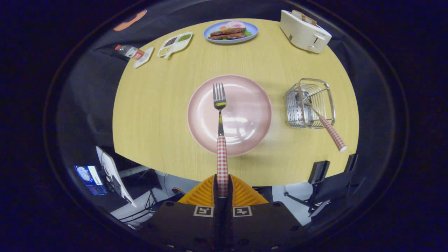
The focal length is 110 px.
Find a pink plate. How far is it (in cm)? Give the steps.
Location: (245, 140)
Edges: (187, 108), (271, 122)
Span in pixels = sqrt((271 - 187)^2 + (122 - 108)^2) = 85 px
Actual span: about 20.1 cm
Depth = focal length * actual span / span in pixels = 110 * 20.1 / 85 = 26.0 cm
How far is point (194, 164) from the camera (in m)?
0.29
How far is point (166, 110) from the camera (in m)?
0.30
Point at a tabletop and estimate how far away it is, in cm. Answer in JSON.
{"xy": [157, 115], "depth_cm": 30.9}
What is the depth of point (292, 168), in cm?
24.0
